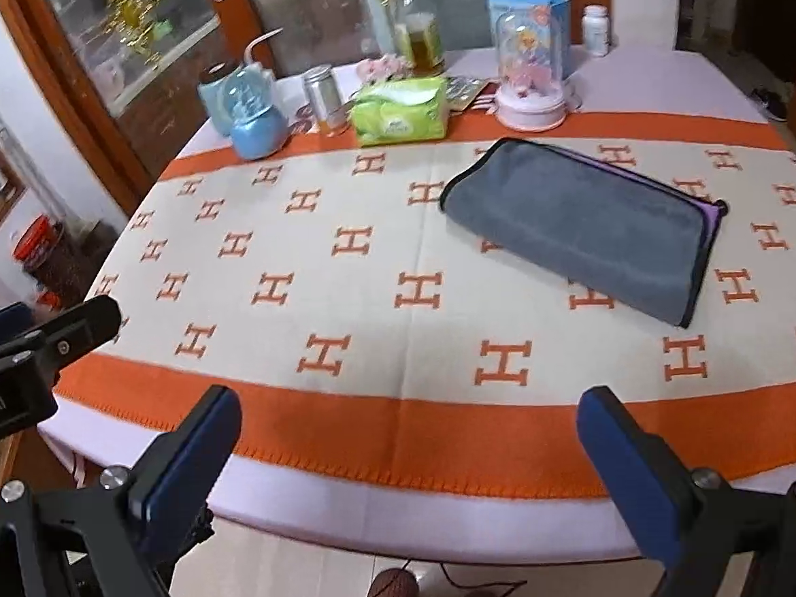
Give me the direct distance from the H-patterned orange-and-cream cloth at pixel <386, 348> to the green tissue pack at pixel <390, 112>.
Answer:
34.5 centimetres
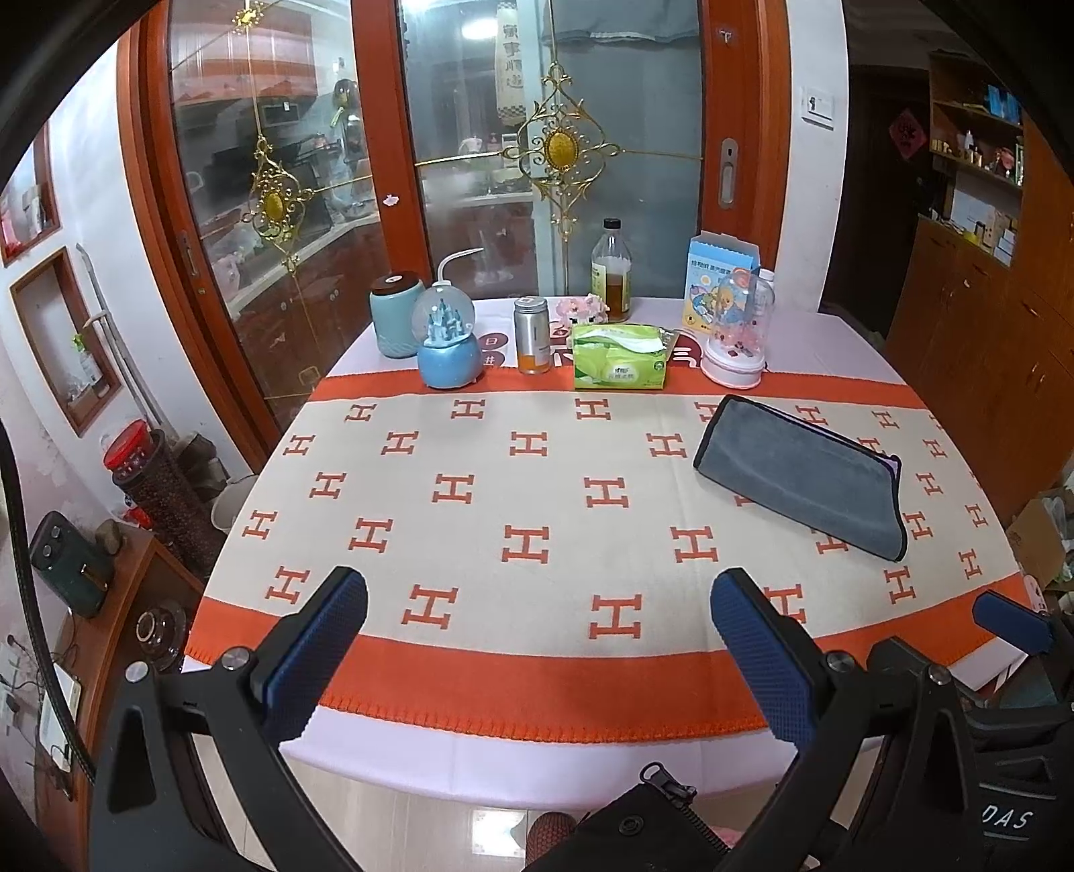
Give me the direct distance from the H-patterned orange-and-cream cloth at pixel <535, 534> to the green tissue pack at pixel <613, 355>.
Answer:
28.1 centimetres
